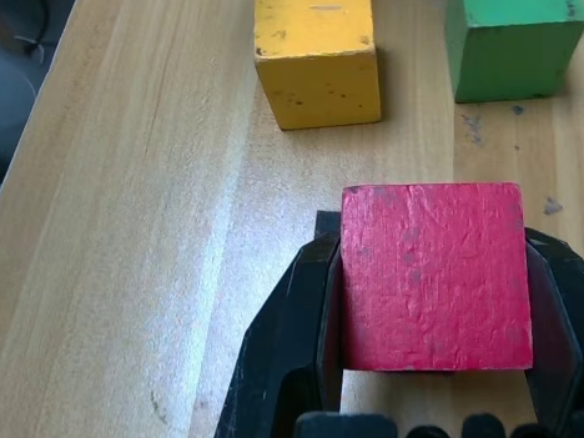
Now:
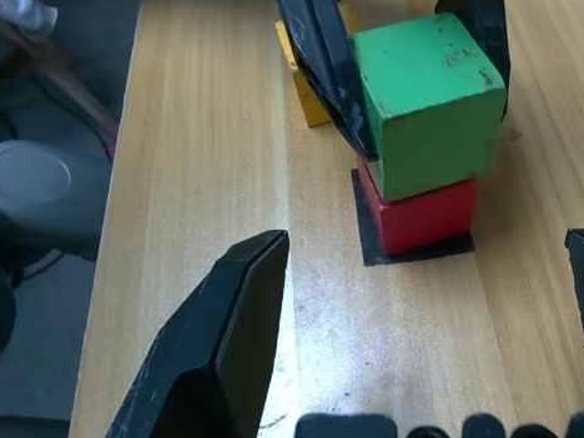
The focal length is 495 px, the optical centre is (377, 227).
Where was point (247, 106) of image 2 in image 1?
[208, 85]
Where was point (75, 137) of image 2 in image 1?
hidden
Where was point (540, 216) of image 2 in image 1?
hidden
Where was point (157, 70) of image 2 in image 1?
[109, 9]
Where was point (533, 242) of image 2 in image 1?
hidden
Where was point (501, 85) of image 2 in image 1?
moved
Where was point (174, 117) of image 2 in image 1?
[112, 83]
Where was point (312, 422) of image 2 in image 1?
on the gripper
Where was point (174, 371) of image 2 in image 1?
on the gripper
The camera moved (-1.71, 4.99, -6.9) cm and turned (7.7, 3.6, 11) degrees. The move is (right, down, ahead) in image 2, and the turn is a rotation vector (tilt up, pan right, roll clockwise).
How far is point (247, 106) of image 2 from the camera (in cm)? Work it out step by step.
In image 1: (208, 85)
Lens distortion: small
Without the rotation = (208, 85) rotated by (-7.7, -3.6, -11) degrees = (159, 189)
Parallax in x = 159 - 247 = -88 px
Pixels from centre = 159 - 377 = -218 px
Depth = (focal length * move right - pixels from centre * move ahead) / parallax = (495 * (-1.71) - (-218) * (-6.9)) / (-88) = (-846.45 - 1504.2) / (-88) = -2350.65 / (-88) = 26.7 cm
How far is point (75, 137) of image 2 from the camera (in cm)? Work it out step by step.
In image 1: hidden, so can't triangulate
Depth by eye: about 131.3 cm
